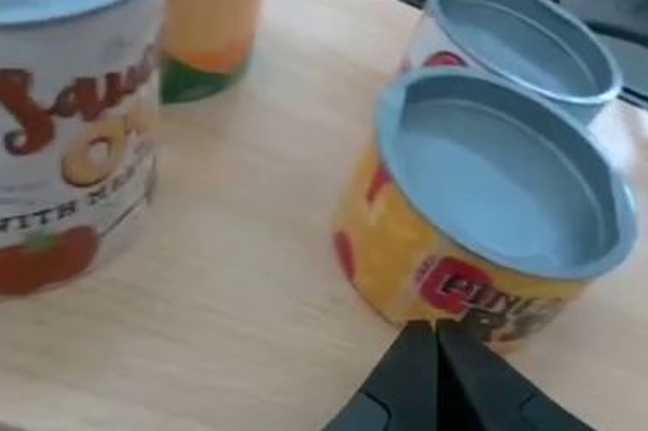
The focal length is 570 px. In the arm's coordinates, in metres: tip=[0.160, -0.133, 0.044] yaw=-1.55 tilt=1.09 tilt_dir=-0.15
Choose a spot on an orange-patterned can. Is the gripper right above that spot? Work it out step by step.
Orange-patterned can: at (476, 152)
Where the gripper would land: (393, 387)
Error right in the picture: about 0.013 m
Error up in the picture: about 0.051 m
Picture right, in the arm's axes = (cos(yaw), sin(yaw)) = (cos(-1.55), sin(-1.55)) = (0.021, -1.000)
Picture up, in the arm's axes = (-sin(yaw), cos(yaw)) = (1.000, 0.021)
Move = error right * picture right + error up * picture up = 0.013 * (0.021, -1.000) + 0.051 * (1.000, 0.021) = (0.051, -0.012) m
New position = tip + move = (0.160, -0.133) + (0.051, -0.012) = (0.211, -0.145) m
Distance to move = sqrt(0.051^2 + (-0.012)^2) = 0.052 m
Lined up (within 0.02 m)? 0.052 >= 0.02, so no
